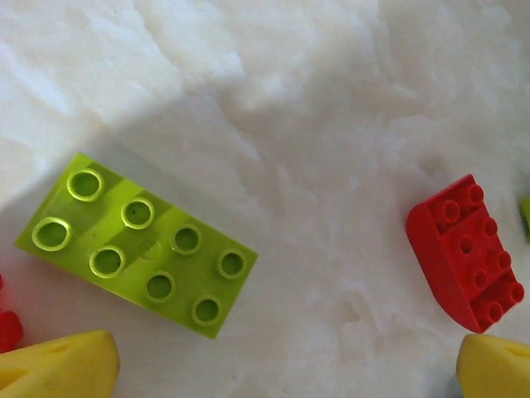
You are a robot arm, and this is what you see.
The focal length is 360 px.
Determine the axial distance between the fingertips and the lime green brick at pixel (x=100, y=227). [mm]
22 mm
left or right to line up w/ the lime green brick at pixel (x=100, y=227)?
left
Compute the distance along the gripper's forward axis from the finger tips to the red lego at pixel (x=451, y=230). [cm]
6.4 cm
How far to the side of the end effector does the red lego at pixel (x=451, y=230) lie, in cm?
right: 6.9 cm
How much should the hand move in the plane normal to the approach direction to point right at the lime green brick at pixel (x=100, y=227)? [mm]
left: 54 mm, up: 25 mm
